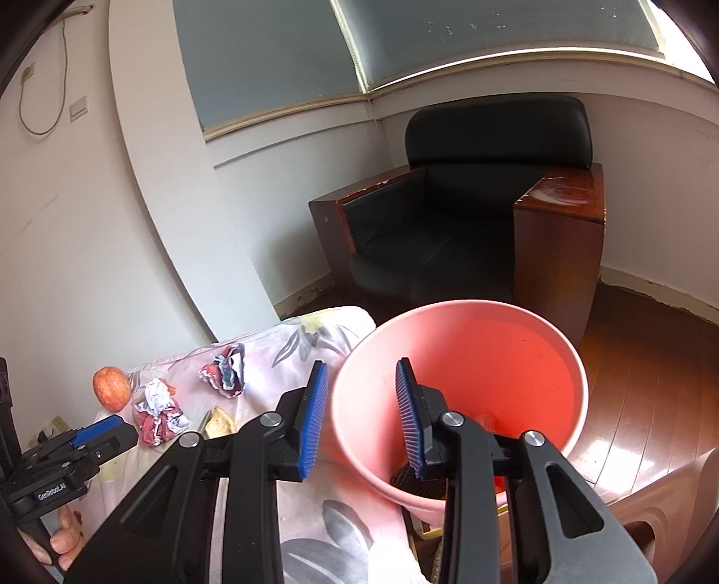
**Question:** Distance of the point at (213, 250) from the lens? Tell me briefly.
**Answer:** About 89.3 cm from the camera.

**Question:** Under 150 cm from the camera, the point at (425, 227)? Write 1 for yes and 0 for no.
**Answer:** 1

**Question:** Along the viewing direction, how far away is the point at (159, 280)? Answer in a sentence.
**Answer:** It's roughly 87.6 cm from the lens.

